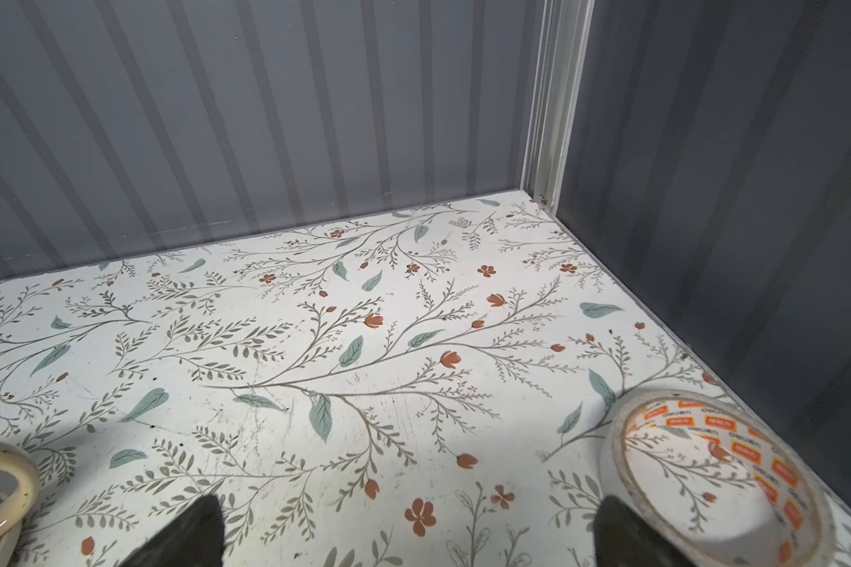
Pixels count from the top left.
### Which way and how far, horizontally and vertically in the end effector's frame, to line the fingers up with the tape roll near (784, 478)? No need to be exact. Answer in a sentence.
The alignment correction needed for the tape roll near (784, 478) in gripper coordinates is 18 centimeters right and 6 centimeters down.

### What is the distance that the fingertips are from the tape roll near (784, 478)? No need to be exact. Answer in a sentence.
The gap from the gripper tips to the tape roll near (784, 478) is around 20 centimeters.

